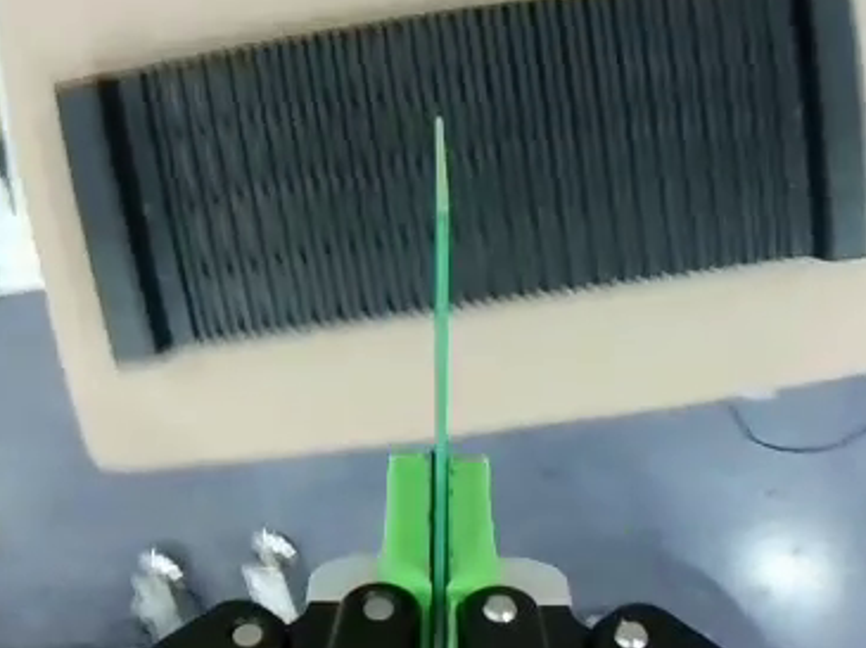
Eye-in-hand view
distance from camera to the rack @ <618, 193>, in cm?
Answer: 50.1 cm from the camera.
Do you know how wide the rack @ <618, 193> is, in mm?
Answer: Maybe 175 mm.
